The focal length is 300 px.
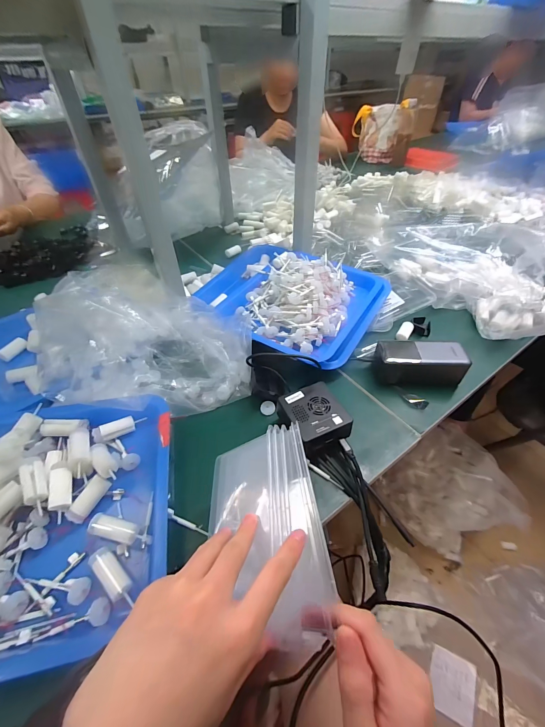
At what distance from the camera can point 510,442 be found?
0.884 metres

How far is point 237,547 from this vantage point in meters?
0.212

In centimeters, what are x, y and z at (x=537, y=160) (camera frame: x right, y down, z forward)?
(97.2, -74.3, 111.2)

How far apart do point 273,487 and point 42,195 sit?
1.278 meters

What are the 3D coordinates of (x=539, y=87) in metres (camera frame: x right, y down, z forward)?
(1.499, -1.550, 1.705)

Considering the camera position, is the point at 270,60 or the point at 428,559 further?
the point at 270,60

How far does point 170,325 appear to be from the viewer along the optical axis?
1.713 feet

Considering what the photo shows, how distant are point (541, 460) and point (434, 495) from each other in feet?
2.170

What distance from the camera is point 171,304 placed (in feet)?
1.736

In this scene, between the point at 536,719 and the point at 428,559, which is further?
the point at 428,559

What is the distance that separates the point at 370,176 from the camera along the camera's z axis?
107.3 centimetres

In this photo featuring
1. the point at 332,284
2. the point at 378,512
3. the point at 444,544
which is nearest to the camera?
the point at 332,284

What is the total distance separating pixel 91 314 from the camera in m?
0.454

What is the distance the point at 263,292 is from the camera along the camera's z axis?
57.9 centimetres

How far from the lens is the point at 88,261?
0.798 meters

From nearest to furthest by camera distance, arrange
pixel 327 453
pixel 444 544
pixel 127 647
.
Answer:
pixel 127 647 < pixel 327 453 < pixel 444 544

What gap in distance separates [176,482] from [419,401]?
1.161ft

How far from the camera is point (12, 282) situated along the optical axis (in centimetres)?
74.3

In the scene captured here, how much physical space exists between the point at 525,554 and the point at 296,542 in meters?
1.107

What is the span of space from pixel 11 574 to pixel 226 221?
0.867 m

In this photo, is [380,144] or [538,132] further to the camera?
[538,132]

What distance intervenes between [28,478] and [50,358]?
0.188 metres

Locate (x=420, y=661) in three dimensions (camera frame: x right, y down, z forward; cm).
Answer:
(38.5, 77.2, 78.7)
